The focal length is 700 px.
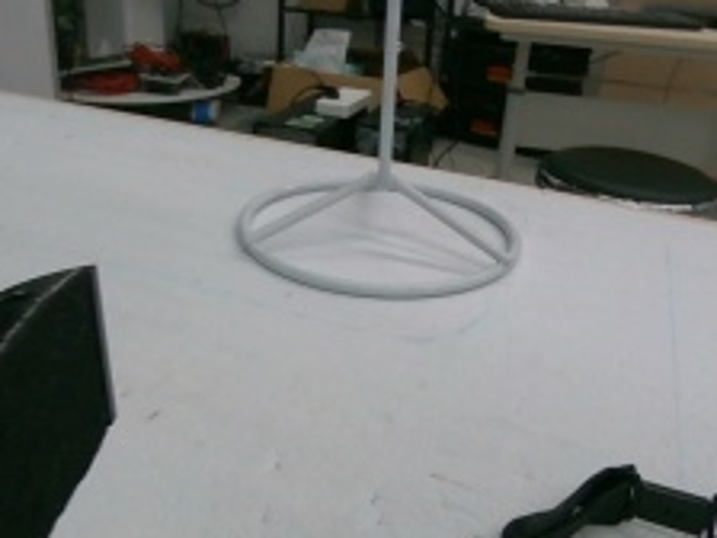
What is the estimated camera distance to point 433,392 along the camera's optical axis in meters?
0.23

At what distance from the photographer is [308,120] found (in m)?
1.60

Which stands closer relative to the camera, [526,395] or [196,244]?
[526,395]

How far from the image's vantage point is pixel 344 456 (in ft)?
0.65

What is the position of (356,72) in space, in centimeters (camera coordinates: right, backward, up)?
(-0.8, -258.1, 73.0)

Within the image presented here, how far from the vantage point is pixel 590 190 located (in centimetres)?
112.8

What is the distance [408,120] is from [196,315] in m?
1.52

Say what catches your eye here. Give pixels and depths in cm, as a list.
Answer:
- black strap (676, 510): 17.5 cm

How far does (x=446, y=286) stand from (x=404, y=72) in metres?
2.34

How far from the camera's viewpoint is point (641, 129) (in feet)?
5.49

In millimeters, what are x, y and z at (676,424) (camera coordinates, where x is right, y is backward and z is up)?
(102, -224, -50)

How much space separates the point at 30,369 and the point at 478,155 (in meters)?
2.44

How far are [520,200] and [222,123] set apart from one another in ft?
8.33

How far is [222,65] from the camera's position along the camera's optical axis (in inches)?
117.12

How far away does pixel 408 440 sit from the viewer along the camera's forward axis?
0.21 m

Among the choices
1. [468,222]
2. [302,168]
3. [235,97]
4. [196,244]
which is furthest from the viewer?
[235,97]

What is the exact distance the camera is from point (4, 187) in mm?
363

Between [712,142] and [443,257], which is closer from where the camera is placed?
[443,257]
